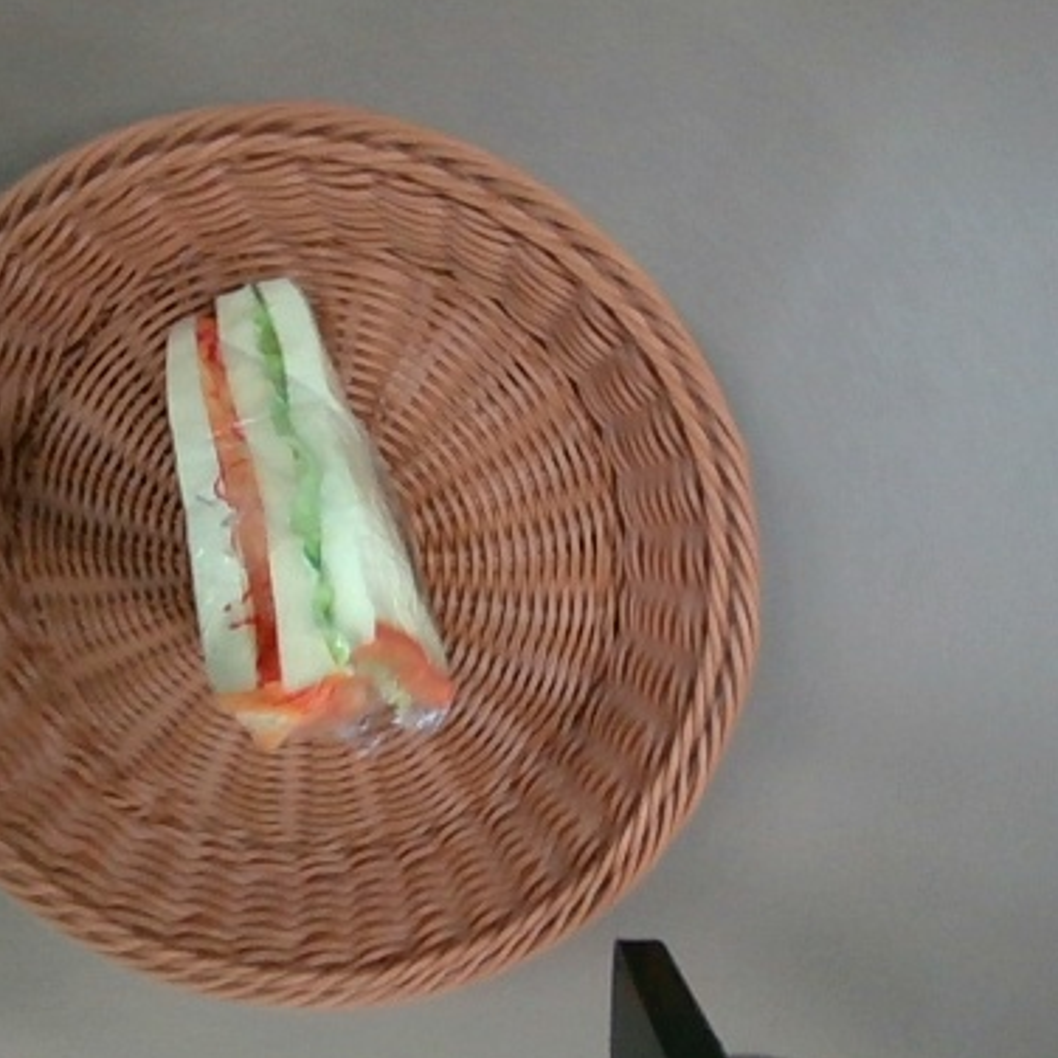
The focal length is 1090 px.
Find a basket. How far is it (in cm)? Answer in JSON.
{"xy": [583, 685], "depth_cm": 38.6}
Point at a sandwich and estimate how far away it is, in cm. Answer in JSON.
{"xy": [299, 527], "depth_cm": 28.8}
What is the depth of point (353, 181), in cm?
32.9
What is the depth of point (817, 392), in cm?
37.4
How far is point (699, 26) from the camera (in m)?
0.35
